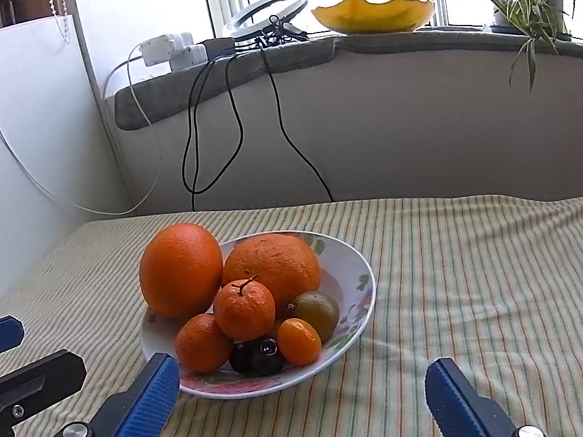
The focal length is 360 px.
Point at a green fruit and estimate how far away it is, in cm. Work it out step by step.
Pixel: (316, 314)
Opposite edges: (298, 296), (336, 327)
Apparent span = sqrt((336 - 298)**2 + (327 - 296)**2) = 49 px
Actual span ~ 3.1 cm
Depth = focal length * actual span / apparent span = 360 * 3.1 / 49 = 22.8 cm
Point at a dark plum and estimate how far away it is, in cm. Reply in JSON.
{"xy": [258, 357], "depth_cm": 20.9}
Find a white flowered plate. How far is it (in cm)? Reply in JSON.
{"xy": [359, 275], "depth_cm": 26.1}
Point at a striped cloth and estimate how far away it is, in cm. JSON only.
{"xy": [501, 316], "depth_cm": 23.4}
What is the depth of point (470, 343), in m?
0.222
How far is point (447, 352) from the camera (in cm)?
22.2
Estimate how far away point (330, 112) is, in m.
0.489
